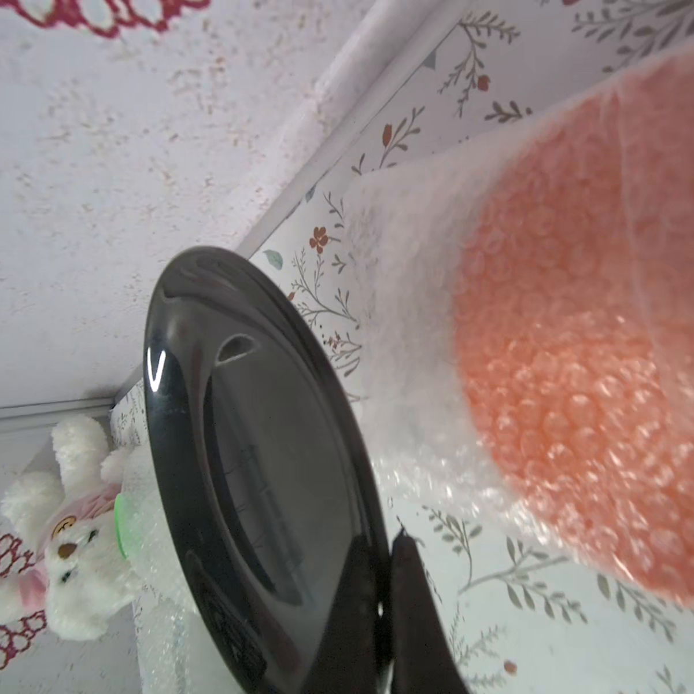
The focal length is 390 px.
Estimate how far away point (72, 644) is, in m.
0.60
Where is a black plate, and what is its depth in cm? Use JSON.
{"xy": [270, 502], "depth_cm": 14.1}
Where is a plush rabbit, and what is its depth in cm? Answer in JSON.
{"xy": [81, 582], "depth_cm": 44.3}
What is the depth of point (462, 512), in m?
0.20
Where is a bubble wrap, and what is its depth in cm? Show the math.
Location: (652, 287)
Endpoints: (644, 61), (644, 586)
Apparent span = 586 − 61 = 525 px
Actual span ≈ 15.0 cm
Distance = focal length × actual span / apparent span = 390 × 15.0 / 525 = 11.1 cm
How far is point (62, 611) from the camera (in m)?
0.43
